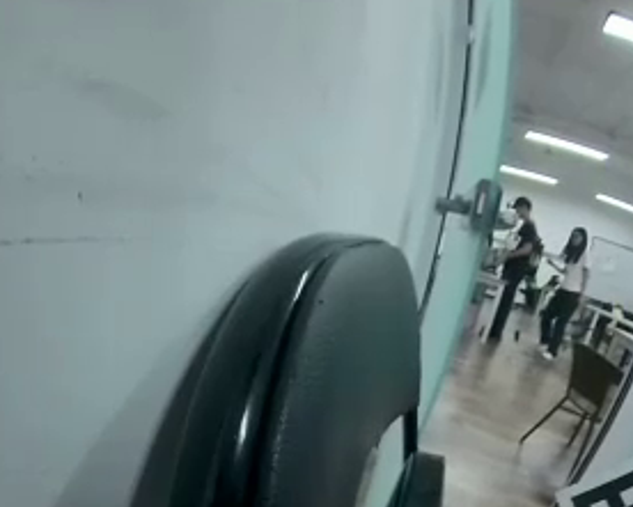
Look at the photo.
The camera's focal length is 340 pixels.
- Work out whether the point at (122,173) or the point at (546,237) is the more distant one.
= point at (546,237)
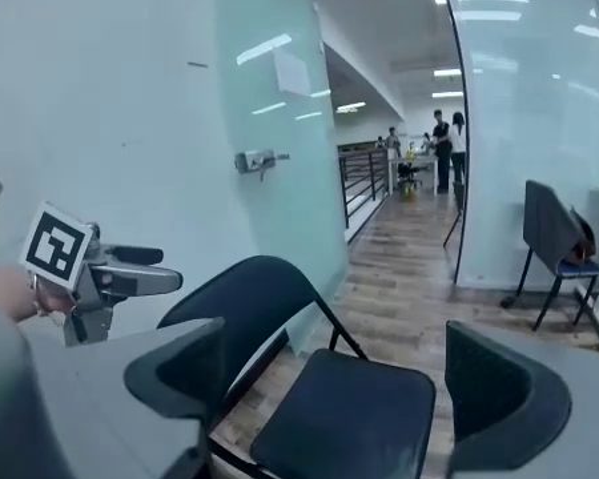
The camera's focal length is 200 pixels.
- Work out whether the point at (276,284) or the point at (200,238) is the more distant one.
= point at (200,238)
